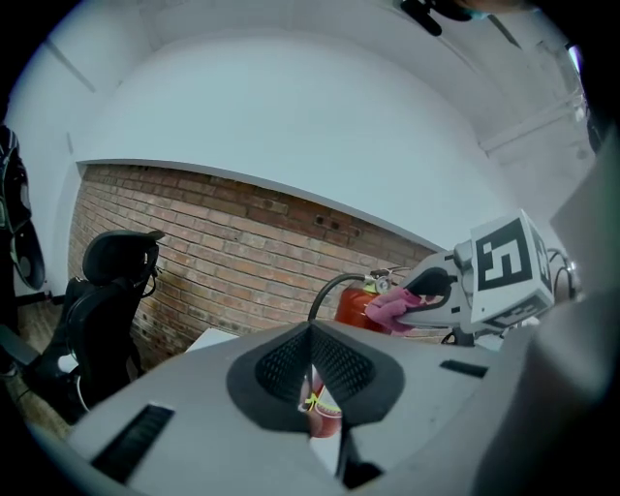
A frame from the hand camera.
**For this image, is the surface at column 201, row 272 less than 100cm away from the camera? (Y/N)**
Y.

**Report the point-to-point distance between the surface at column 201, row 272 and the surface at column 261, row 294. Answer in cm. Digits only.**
29.8

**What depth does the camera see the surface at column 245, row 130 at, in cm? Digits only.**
47.2

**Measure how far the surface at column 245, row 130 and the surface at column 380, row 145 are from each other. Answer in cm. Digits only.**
59.1

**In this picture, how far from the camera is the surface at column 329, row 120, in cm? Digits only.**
51.9

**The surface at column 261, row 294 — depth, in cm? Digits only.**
62.3

